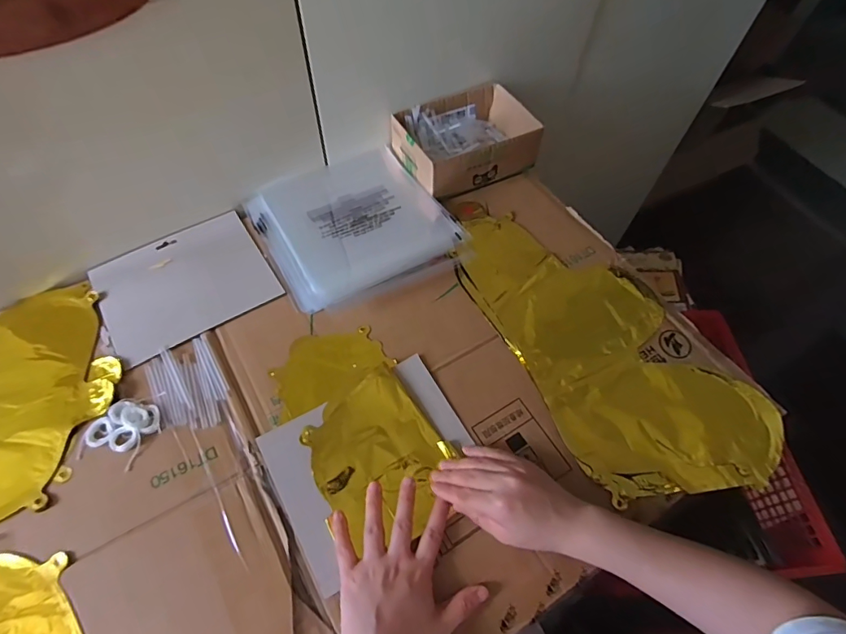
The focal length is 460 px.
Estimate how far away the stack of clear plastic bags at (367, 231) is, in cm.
61.2
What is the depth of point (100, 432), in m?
0.46
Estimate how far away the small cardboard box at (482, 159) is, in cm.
66.7
